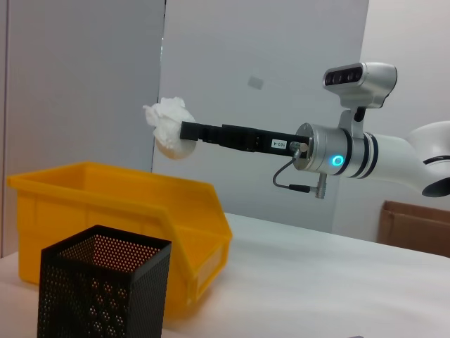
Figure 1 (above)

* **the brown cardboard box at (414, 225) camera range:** 250 cm
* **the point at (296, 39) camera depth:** 86 cm
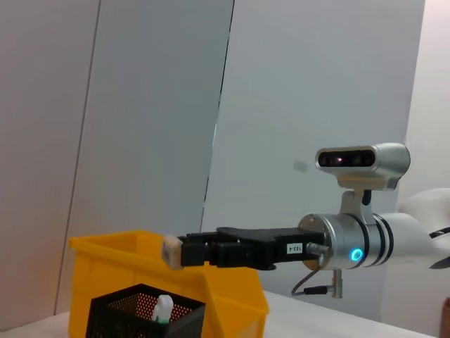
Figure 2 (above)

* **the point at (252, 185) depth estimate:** 94 cm
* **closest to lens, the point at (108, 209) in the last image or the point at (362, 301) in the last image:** the point at (108, 209) in the last image
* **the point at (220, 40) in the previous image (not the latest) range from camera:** 87 cm
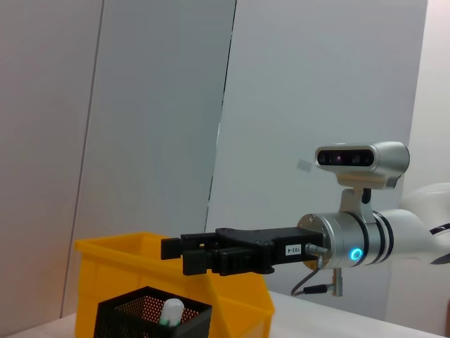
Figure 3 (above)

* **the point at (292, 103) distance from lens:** 93 cm
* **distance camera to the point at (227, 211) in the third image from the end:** 93 cm
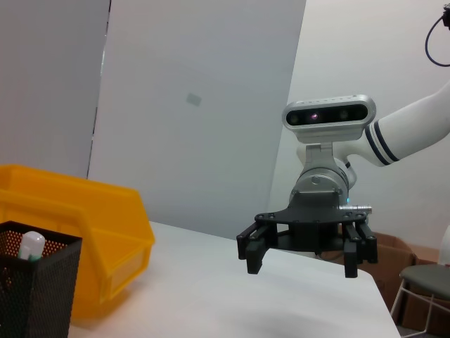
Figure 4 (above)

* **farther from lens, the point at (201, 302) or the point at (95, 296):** the point at (201, 302)
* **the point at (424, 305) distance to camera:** 244 cm
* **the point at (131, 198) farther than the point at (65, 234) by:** 18 cm
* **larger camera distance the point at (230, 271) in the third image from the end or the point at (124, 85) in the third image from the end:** the point at (124, 85) in the third image from the end
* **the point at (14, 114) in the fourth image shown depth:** 66 cm
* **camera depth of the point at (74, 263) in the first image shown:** 30 cm
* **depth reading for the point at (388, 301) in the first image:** 55 cm
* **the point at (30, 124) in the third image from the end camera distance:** 51 cm
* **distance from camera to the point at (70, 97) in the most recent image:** 80 cm
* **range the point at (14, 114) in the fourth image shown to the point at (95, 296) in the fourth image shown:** 36 cm
